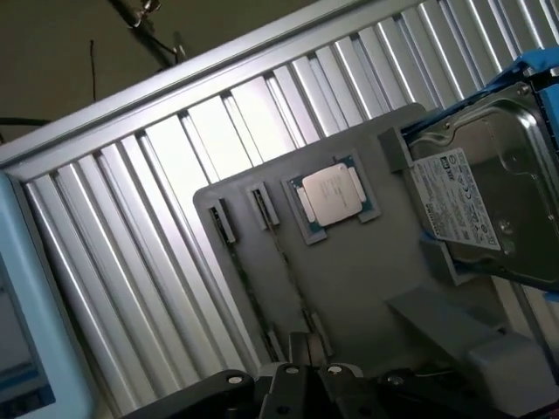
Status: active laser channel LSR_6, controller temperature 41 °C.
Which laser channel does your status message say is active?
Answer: The active laser channel is LSR_6.
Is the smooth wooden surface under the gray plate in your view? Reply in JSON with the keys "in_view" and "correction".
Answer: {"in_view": false, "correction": "The surface under the gray plate is ridged metal, not smooth wood."}
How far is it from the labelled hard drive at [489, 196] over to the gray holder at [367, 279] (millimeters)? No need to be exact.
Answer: 130
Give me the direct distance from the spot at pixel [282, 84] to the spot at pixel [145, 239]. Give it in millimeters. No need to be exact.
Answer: 175
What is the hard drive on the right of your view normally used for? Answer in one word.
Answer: Storage
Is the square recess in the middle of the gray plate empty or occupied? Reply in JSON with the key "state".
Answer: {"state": "occupied"}
